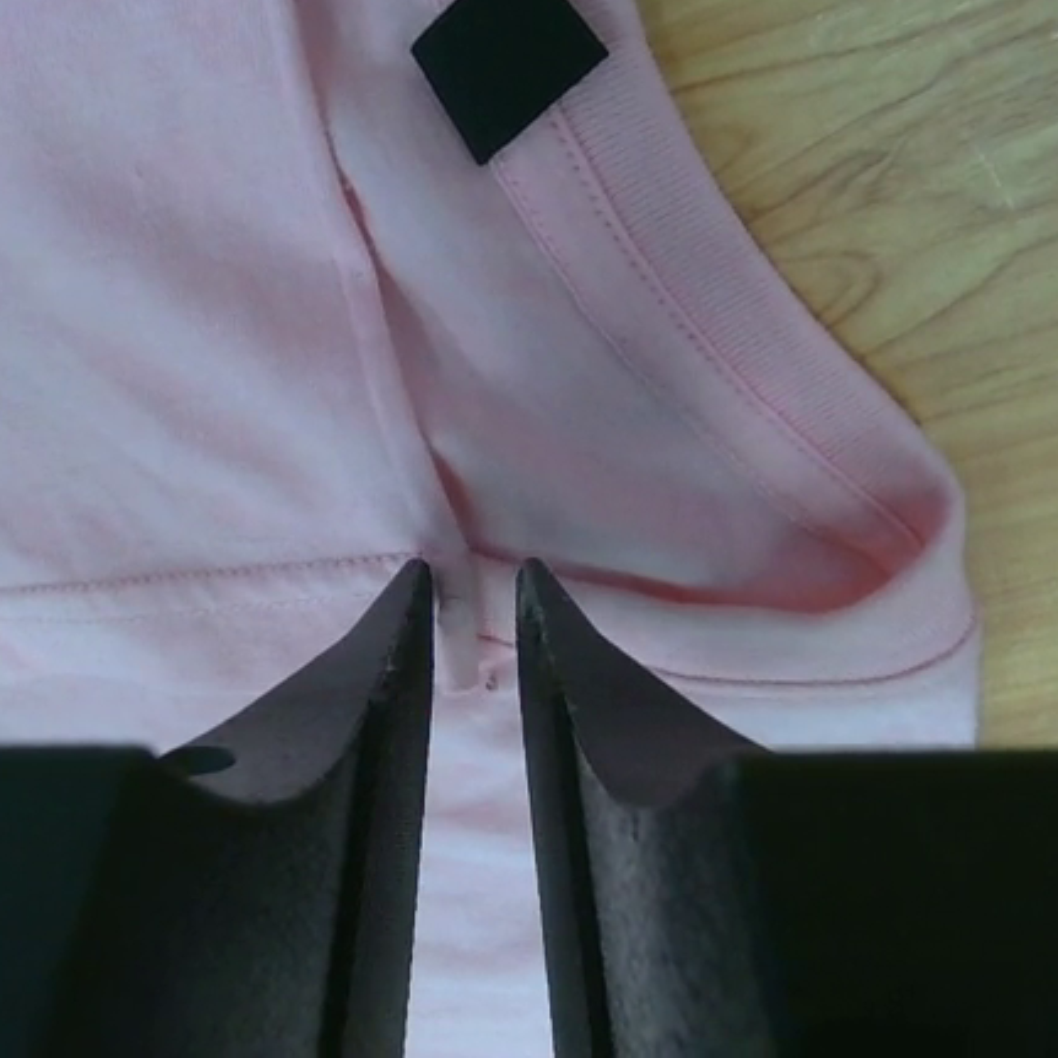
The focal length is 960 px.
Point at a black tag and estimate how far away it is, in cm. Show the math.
Pixel: (506, 50)
Edge pixels: (454, 2), (546, 107)
Size in pixels = √((546 − 454)² + (107 − 2)²) = 140 px
Real size ≈ 1.6 cm
Distance = focal length × real size ÷ size in pixels = 960 × 1.6 ÷ 140 = 11.0 cm
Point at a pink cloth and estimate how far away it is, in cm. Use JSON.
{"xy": [136, 322], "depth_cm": 13.9}
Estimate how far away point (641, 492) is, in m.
0.142
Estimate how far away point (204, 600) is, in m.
0.169
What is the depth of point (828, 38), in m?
0.107
